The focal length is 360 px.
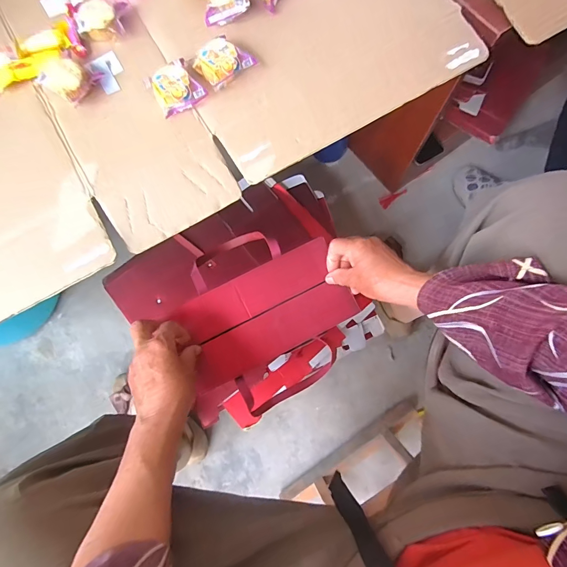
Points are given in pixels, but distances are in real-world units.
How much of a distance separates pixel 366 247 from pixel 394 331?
41.4 centimetres

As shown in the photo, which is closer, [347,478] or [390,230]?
[347,478]

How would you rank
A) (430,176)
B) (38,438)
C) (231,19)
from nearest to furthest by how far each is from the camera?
(231,19), (38,438), (430,176)

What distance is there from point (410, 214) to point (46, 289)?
2.490ft

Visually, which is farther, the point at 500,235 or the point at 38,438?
the point at 38,438

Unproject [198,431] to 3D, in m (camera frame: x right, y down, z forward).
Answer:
(-0.169, 0.295, 0.710)

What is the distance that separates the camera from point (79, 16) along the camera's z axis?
0.398m

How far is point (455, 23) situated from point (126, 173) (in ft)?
1.350

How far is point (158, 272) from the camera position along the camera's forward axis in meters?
0.686

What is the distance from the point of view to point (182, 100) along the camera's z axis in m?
0.380

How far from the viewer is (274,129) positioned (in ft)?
1.269

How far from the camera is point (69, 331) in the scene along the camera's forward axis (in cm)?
81.1

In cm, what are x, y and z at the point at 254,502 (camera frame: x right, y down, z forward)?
(-3.1, 23.6, 38.4)

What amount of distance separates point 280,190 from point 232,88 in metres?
0.342

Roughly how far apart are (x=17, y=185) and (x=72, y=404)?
581 mm

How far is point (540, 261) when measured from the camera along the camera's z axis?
33.9cm

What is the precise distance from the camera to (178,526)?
0.338 metres

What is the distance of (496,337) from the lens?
0.318 m

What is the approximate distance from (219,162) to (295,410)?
558mm

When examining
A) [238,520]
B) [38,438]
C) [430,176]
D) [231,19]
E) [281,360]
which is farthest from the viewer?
[430,176]

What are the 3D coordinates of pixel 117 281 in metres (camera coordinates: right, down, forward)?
(-0.317, -0.005, 0.678)

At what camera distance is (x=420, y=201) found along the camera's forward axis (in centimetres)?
85.4

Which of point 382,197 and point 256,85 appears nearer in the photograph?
point 256,85
